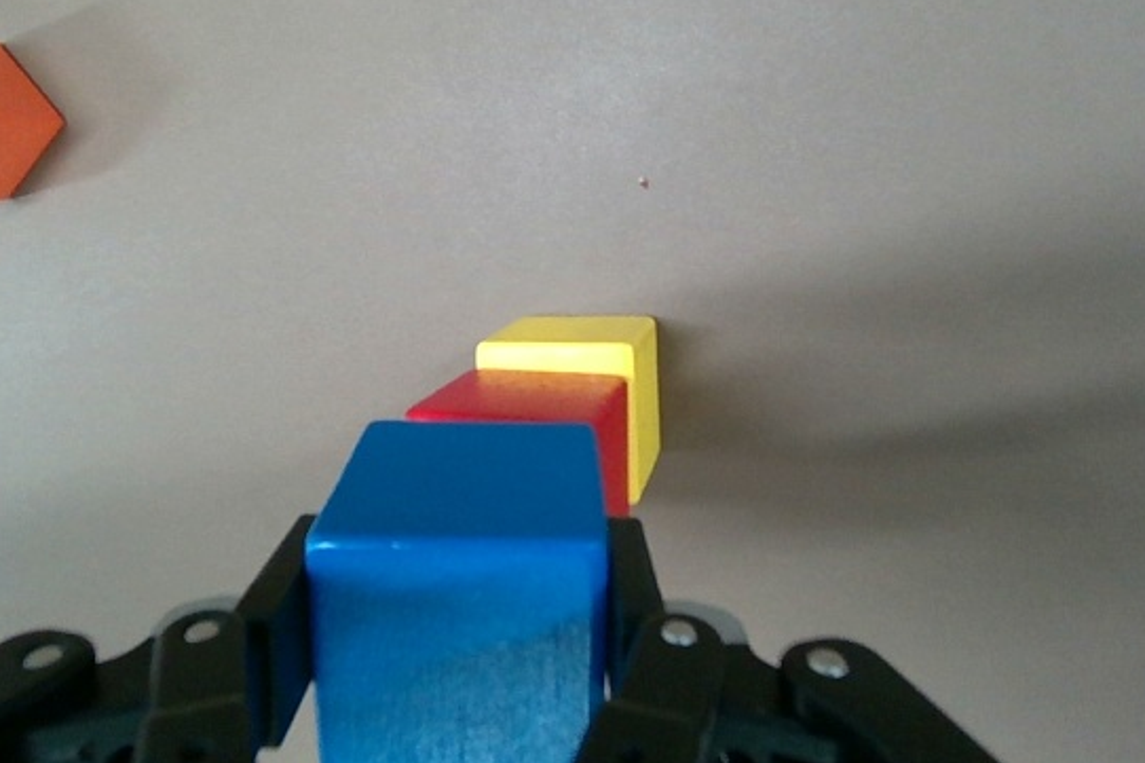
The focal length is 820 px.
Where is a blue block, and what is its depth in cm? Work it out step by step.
Location: (459, 537)
Edges: (311, 594), (605, 594)
Apparent size = 605 - 311 = 294 px
Actual size ~ 4.6 cm
Depth = focal length * actual size / apparent size = 820 * 4.6 / 294 = 12.8 cm
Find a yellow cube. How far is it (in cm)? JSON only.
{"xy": [571, 345], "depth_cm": 23.9}
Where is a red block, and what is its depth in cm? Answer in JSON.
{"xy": [524, 398], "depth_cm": 20.8}
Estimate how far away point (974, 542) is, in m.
0.263
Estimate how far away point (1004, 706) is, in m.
0.266
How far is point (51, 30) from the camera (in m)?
0.345
